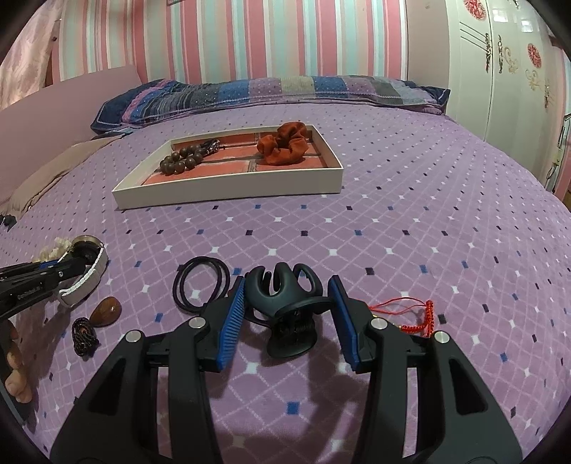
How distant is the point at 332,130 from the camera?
516mm

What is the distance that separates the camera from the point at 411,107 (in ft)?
3.050

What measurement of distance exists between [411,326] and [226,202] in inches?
9.28

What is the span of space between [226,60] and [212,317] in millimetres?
1860

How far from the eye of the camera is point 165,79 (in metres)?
1.309

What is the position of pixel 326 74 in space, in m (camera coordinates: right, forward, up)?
(0.315, 1.364, 1.158)

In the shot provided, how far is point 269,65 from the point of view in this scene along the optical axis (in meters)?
1.341

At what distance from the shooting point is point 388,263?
0.566ft

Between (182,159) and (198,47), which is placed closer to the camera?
(182,159)

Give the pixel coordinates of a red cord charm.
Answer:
[414, 314]

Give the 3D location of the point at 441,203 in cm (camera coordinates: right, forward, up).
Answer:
(21.4, 24.4, 3.1)

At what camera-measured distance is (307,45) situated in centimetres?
122.5

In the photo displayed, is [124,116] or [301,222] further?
[124,116]

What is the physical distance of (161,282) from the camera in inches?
6.52

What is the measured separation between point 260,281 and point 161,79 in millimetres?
1982

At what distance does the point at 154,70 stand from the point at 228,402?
86.22 inches

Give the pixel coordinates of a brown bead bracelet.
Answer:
(186, 159)

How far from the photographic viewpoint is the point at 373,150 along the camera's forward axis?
400 millimetres

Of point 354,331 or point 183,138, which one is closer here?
point 354,331

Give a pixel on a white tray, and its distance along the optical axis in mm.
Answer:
[228,187], 260 mm

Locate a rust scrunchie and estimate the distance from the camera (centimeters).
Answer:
(284, 145), 36.2 centimeters
